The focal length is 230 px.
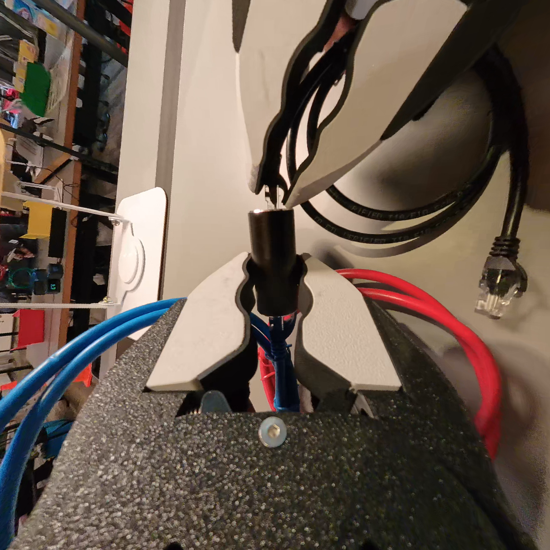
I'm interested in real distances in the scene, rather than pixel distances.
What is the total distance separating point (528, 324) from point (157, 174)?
0.424 meters

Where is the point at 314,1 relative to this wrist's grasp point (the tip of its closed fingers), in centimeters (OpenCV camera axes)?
(1.4, -8.1, -6.6)

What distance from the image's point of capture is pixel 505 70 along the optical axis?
0.123m

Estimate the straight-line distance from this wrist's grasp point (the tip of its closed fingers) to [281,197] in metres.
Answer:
0.086

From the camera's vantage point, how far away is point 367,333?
78mm

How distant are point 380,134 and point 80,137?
177.8 cm

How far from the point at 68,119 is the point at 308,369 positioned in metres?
1.755

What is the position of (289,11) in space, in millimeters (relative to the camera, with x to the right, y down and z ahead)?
(5, -91, 80)

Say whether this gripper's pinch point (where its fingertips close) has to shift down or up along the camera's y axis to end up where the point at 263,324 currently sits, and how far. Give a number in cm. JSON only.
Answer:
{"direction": "down", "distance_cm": 3.7}

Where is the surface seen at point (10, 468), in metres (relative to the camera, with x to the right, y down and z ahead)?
(-0.085, 0.062, 0.074)

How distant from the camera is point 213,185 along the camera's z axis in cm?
26.9

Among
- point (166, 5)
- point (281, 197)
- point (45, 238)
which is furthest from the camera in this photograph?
point (45, 238)

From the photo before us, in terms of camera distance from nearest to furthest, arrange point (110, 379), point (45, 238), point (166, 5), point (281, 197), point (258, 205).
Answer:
point (110, 379) → point (281, 197) → point (258, 205) → point (166, 5) → point (45, 238)

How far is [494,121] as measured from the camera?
0.413 ft

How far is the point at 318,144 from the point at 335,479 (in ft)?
0.371

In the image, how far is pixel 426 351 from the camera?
140mm

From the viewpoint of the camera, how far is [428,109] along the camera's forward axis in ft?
0.472

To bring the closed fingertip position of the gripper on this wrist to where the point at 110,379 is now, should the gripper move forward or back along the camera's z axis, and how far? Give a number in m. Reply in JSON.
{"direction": "back", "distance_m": 0.080}

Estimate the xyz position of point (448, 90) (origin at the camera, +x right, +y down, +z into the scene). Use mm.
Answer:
(106, -113, 142)

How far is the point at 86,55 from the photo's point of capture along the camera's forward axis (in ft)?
4.355

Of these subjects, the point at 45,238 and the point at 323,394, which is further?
the point at 45,238

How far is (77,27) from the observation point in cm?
42.3

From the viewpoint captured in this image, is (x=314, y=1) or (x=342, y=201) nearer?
(x=314, y=1)

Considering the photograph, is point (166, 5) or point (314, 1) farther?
point (166, 5)

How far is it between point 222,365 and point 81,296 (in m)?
1.694

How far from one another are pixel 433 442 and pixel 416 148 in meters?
0.165

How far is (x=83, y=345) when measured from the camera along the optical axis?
0.092 m
